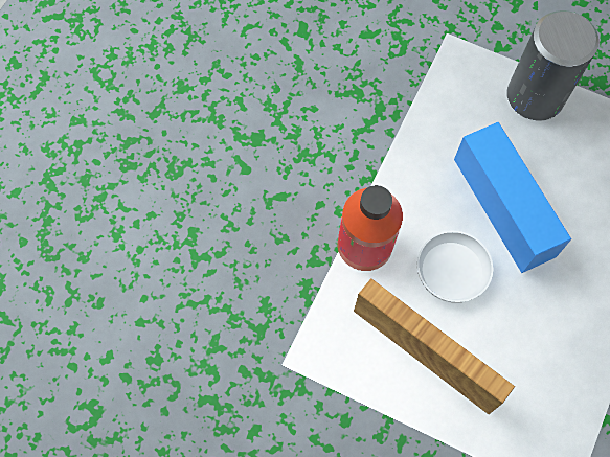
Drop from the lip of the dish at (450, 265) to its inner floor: 15 mm
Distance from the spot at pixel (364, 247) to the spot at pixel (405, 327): 89 mm
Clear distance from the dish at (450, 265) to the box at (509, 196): 27 mm
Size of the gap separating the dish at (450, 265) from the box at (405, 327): 40 mm
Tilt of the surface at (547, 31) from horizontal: 0°
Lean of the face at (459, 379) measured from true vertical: 0°
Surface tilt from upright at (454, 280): 90°
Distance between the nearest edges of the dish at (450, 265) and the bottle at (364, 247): 27 mm
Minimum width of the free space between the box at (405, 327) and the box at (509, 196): 125 mm
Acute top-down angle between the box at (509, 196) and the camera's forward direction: 30°
